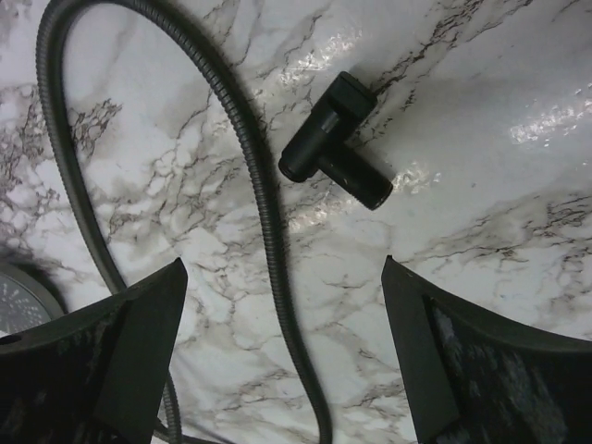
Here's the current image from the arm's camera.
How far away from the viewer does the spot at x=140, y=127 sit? 25.4 centimetres.
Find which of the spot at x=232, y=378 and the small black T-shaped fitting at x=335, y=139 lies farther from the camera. The spot at x=232, y=378.
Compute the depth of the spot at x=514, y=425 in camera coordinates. 6.3 centimetres.
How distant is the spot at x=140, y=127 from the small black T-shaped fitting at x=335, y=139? 14.6 centimetres.
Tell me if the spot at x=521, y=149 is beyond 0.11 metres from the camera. Yes.
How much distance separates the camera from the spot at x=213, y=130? 23.8 centimetres.
